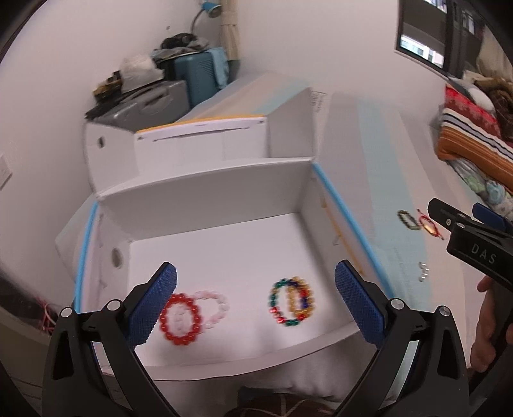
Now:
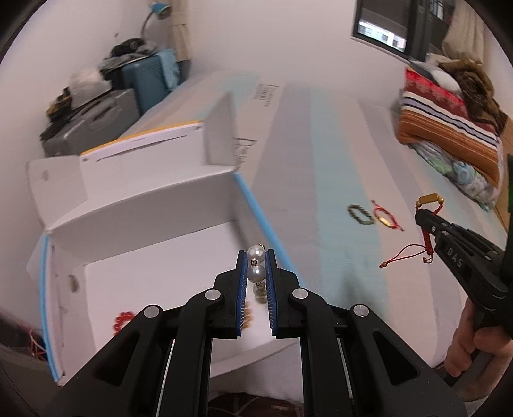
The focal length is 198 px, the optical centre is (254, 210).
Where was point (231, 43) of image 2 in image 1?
[281, 48]
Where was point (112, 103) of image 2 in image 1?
[164, 91]
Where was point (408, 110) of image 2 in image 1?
[447, 127]
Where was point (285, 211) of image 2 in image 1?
hidden
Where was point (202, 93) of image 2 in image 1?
[254, 93]
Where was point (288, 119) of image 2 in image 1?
[339, 125]
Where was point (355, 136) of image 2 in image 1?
[400, 148]
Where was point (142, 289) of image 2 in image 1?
[197, 271]
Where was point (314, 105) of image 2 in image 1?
[361, 114]
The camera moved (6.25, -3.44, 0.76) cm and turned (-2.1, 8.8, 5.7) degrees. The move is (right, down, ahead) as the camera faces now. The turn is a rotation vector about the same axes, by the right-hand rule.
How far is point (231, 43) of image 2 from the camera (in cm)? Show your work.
In image 1: (281, 48)
Lens distortion: too large to triangulate
Depth ≈ 85.4 cm
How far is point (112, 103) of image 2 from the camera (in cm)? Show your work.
In image 1: (164, 91)
Lens distortion: too large to triangulate
Depth ≈ 55.7 cm
